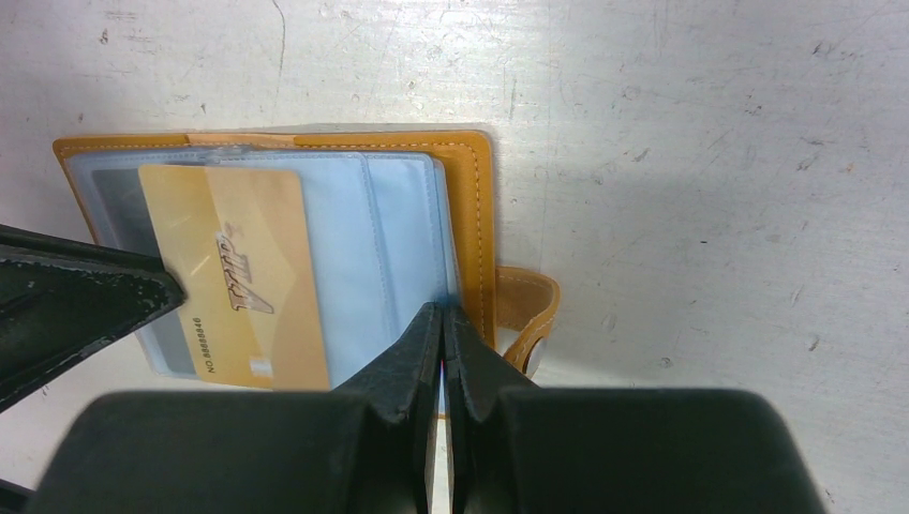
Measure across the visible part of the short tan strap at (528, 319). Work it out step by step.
Real span: about 2.8 cm
Opposite edges: (528, 270), (528, 360)
Span in pixels = 360 - 270 = 90 px
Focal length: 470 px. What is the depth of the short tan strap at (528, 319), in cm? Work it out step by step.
Depth = focal length * real span / span in pixels = 470 * 2.8 / 90 = 14.6 cm
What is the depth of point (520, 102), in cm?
12.1
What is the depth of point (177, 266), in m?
0.159
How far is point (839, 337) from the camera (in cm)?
12.4
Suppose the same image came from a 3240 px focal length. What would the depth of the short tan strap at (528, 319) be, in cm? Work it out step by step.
Depth = focal length * real span / span in pixels = 3240 * 2.8 / 90 = 100.8 cm
